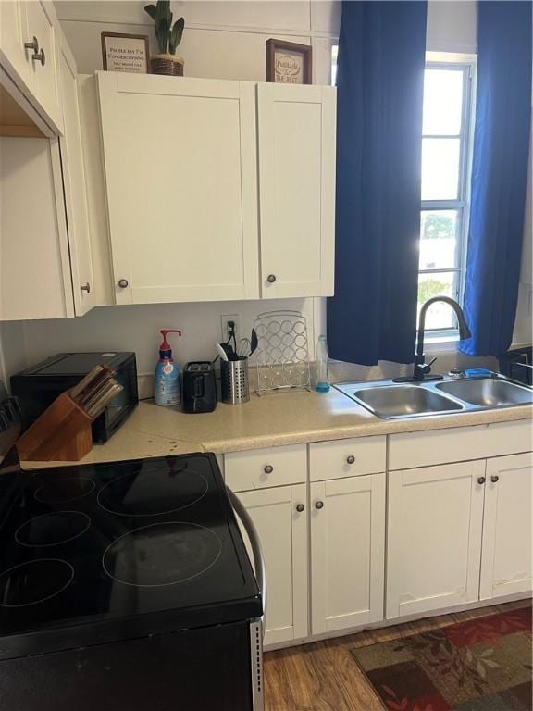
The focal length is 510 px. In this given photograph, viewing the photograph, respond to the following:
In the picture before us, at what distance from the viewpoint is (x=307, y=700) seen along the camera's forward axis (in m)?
1.73

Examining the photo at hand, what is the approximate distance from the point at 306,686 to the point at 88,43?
250cm

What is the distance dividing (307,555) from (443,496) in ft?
1.89

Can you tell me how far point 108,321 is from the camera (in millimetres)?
2143

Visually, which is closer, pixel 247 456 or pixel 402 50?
pixel 247 456

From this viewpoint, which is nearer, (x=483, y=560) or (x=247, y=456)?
(x=247, y=456)

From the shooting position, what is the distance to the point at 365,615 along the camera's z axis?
197 cm

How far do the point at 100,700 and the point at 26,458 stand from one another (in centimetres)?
87

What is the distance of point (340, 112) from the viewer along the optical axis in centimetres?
214

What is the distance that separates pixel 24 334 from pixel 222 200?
3.16 ft

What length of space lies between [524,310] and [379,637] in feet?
5.73

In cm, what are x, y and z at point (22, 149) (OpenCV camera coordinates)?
(-68, -57, 141)

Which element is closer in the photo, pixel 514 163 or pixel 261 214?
pixel 261 214

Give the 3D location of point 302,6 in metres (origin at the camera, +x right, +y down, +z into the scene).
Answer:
(0.15, -1.46, 2.13)

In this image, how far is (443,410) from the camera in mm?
2176

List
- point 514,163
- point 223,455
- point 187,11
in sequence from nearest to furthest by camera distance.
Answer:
point 223,455
point 187,11
point 514,163

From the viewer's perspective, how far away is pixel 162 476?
57.7 inches

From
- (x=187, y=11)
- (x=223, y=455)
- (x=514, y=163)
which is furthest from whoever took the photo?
(x=514, y=163)

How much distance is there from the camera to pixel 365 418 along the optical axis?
6.18ft

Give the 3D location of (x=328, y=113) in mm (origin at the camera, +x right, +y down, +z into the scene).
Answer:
(228, -898, 1885)

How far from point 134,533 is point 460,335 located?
5.46ft

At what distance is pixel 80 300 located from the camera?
5.16 feet

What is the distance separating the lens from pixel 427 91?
8.04ft
